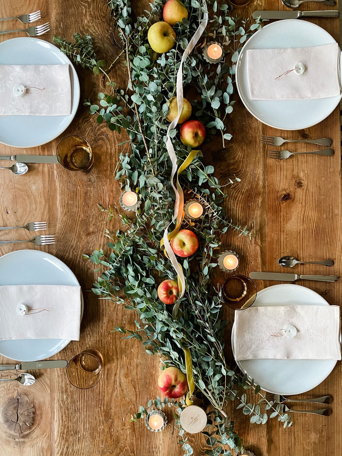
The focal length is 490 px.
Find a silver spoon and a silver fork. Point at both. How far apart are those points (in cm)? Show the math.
Silver spoon: pixel (294, 261), depth ≈ 118.0 cm
Silver fork: pixel (281, 141), depth ≈ 118.2 cm
Gap in the image plane ≈ 29.2 cm
Depth gap = 118.2 - 118.0 = 0.2 cm
Straight-line distance = √(gap in the image plane² + depth gap²) = √(29.2² + 0.2²) = 29.2 cm
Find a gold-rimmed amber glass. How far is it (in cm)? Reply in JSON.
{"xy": [85, 369], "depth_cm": 116.9}
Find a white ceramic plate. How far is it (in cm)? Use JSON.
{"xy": [286, 368], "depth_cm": 115.6}
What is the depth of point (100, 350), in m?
1.177
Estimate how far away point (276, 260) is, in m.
1.188
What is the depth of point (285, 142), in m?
1.189
